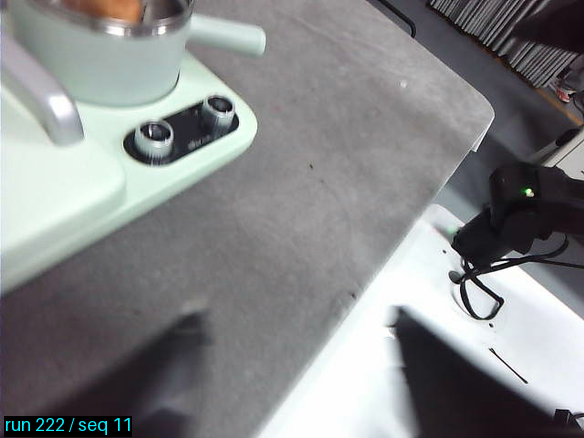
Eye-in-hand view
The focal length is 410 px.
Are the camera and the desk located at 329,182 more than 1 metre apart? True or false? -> false
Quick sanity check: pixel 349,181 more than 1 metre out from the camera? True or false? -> false
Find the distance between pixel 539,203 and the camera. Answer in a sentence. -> I'd say 0.465 metres.
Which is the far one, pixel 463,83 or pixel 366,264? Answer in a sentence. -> Pixel 463,83 is the more distant one.
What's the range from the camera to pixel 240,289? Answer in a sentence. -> The depth is 0.407 metres.
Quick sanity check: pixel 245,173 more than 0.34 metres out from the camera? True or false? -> true
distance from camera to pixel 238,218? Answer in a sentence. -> The depth is 0.454 metres.
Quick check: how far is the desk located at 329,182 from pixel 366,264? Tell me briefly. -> Approximately 0.125 metres.
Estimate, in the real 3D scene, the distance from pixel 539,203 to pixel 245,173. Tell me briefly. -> Just about 0.336 metres.
